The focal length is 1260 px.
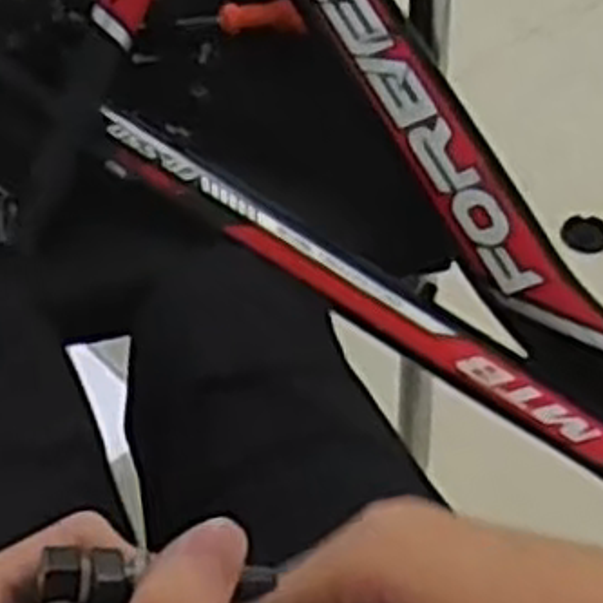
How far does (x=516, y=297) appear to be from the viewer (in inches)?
31.12

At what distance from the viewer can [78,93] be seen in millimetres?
787

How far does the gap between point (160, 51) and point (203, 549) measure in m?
0.660

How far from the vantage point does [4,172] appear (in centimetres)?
84.3

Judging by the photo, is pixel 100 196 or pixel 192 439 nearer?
pixel 192 439

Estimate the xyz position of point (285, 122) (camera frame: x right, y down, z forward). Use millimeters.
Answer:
(-19, -200, 1407)

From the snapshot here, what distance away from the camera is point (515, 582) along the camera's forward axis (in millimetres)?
338

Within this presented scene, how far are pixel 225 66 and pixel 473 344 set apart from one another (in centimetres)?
69.3

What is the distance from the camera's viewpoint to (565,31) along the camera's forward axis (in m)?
1.806

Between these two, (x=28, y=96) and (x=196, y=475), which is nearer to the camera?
(x=196, y=475)

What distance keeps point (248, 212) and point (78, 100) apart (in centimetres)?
13.0

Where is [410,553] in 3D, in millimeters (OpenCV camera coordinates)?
(29, 68, 350)

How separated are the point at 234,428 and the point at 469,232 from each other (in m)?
0.244

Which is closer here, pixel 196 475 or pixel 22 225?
pixel 196 475

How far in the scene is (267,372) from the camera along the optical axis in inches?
24.47

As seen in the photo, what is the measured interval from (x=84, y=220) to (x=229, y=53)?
0.639 m

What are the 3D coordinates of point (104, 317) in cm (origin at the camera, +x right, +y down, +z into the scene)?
(-12.4, 1.0, 78.3)

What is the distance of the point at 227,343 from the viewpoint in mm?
618

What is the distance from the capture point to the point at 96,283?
0.783m

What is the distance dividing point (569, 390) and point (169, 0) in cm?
41.0

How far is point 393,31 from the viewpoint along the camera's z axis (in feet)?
2.564
